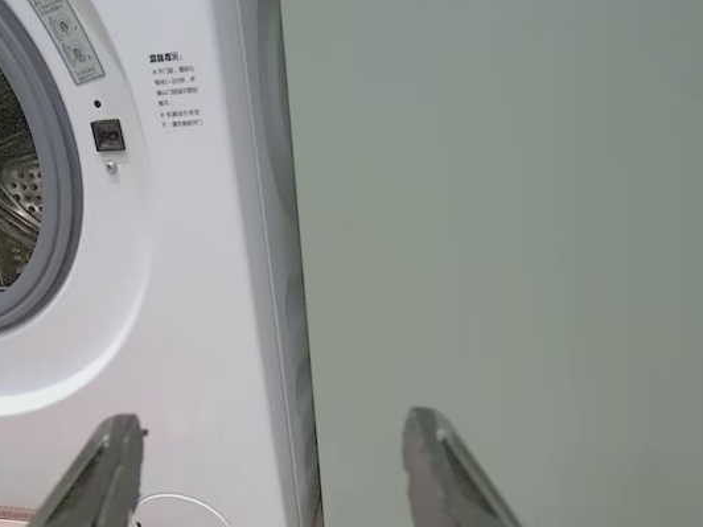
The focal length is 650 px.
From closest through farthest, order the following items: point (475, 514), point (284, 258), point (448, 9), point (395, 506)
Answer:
1. point (475, 514)
2. point (448, 9)
3. point (284, 258)
4. point (395, 506)

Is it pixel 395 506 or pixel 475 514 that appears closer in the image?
pixel 475 514

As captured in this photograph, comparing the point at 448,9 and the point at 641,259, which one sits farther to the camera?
the point at 641,259

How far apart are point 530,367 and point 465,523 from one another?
449 millimetres

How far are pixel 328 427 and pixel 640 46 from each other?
1.167 ft

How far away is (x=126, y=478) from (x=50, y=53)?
1.467 ft

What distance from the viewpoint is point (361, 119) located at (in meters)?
0.44

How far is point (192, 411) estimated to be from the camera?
1.811ft

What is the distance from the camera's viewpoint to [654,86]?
16.63 inches

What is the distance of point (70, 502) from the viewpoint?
0.251ft

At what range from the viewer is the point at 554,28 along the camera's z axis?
0.41 m

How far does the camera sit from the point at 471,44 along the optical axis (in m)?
0.42

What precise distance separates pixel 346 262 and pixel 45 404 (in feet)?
1.07

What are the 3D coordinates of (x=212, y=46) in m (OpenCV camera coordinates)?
(-0.091, -0.138, 0.422)

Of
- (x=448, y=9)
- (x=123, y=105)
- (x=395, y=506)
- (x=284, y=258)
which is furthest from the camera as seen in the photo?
(x=395, y=506)

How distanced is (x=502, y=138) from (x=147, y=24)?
24.1 cm

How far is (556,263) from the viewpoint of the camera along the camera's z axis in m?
0.47

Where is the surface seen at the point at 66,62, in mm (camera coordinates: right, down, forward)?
(-204, -143, 452)

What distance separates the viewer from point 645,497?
0.56m

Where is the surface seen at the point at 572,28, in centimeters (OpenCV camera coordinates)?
(12.7, -13.6, 41.1)

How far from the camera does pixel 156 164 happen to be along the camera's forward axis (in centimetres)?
45.7

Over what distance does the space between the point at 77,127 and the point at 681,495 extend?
568mm

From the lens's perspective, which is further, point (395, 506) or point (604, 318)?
point (395, 506)
